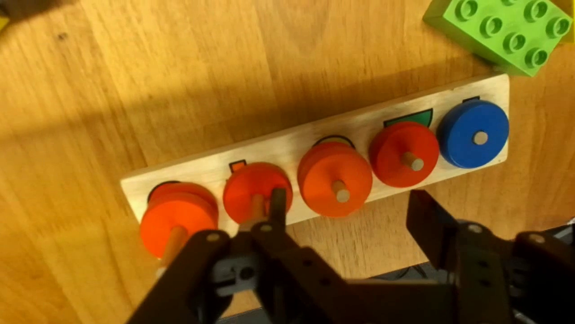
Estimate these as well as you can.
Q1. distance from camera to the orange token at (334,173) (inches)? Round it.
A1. Approximately 6 in.

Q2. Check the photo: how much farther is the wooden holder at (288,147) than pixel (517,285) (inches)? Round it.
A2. by 2 in

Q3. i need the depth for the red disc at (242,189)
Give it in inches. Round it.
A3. It's roughly 7 in from the lens.

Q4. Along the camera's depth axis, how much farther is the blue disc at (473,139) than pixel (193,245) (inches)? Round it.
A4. 2 in.

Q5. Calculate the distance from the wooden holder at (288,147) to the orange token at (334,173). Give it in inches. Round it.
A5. Around 1 in.

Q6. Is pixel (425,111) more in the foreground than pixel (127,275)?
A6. yes

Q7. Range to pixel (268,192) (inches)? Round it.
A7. I'd estimate 7 in.

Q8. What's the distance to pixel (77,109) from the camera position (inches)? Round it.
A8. About 6 in from the camera.

